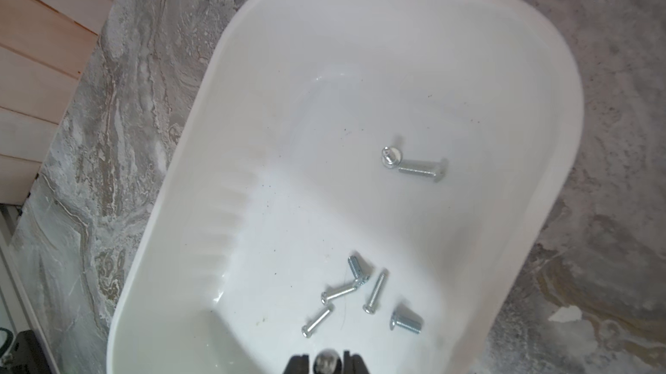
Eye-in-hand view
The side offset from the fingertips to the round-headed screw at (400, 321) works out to 39 millimetres right.
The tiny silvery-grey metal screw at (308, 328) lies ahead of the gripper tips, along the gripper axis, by 67 millimetres.
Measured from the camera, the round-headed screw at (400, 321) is 159 millimetres away.
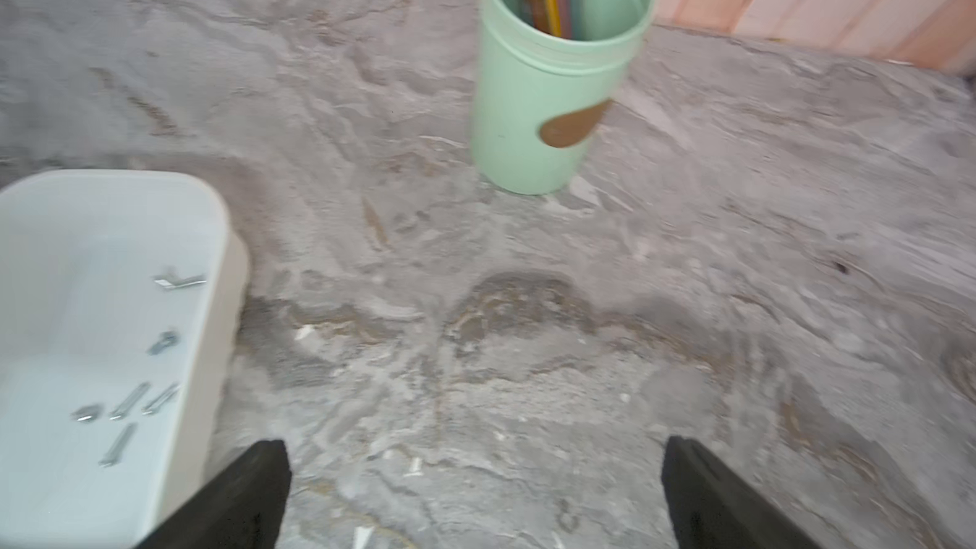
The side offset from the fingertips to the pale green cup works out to 39 millimetres right.
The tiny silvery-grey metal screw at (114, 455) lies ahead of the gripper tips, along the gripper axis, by 114 millimetres.
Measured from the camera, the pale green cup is 256 millimetres away.
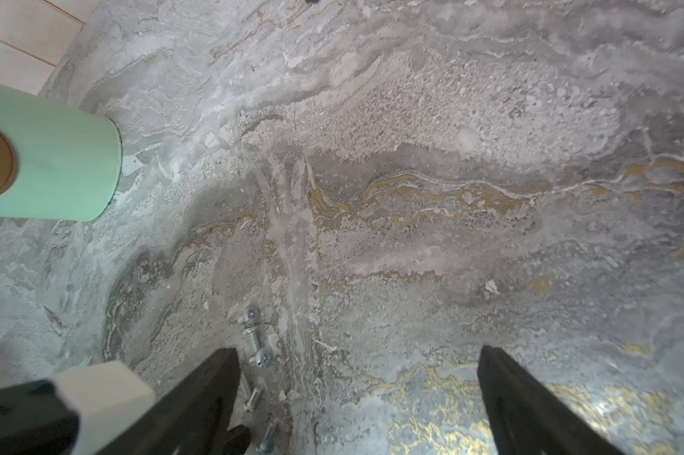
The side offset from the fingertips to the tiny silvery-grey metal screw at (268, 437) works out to 61 millimetres left.
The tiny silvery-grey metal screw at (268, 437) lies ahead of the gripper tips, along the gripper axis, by 34 millimetres.
